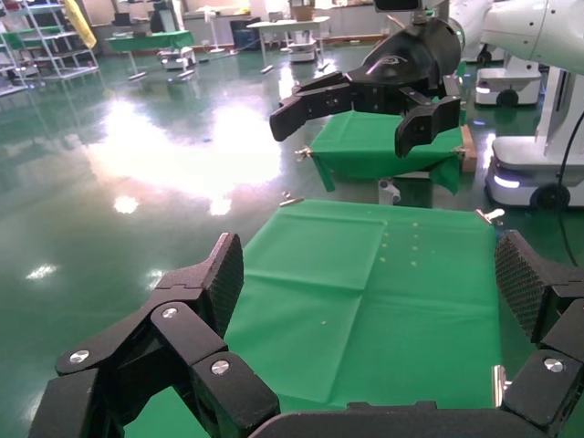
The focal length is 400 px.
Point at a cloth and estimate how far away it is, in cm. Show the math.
Position in the image: (351, 146)
Opposite edges: (312, 151), (454, 153)
Apparent size = sqrt((454 - 312)**2 + (153 - 151)**2) = 142 px
Physical size ~ 49.8 cm
Depth = focal length * physical size / apparent size = 400 * 49.8 / 142 = 140.3 cm
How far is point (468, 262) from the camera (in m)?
0.86
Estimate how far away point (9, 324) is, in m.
1.57
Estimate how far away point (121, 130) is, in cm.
335.6
